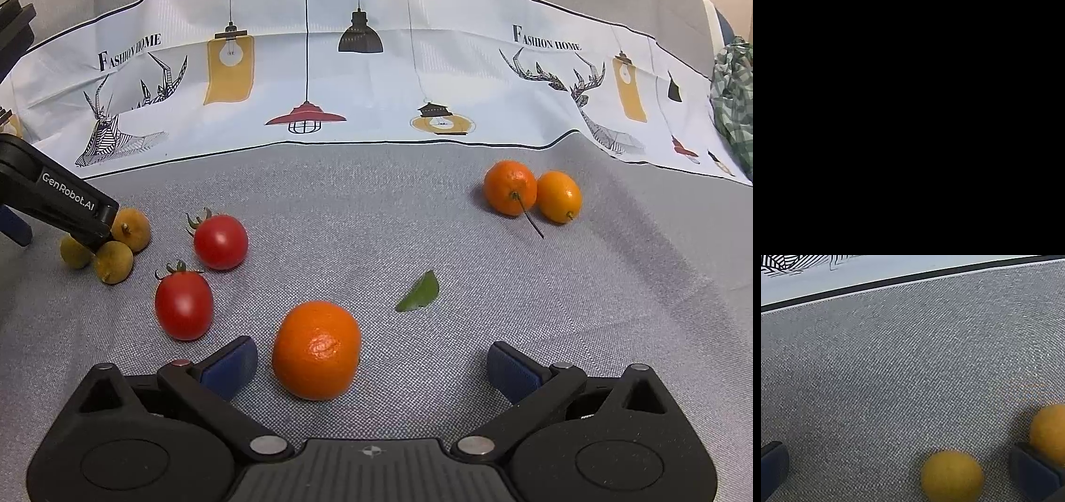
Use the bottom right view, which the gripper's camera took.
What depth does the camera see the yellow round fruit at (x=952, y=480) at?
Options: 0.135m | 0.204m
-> 0.135m
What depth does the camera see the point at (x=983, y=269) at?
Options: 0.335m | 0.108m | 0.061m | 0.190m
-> 0.190m
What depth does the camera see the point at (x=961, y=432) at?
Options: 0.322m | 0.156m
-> 0.156m
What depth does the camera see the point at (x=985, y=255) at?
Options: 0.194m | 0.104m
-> 0.194m
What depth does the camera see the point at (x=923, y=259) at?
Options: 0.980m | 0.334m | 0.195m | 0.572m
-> 0.195m
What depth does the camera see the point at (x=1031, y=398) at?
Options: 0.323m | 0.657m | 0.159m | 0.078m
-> 0.159m
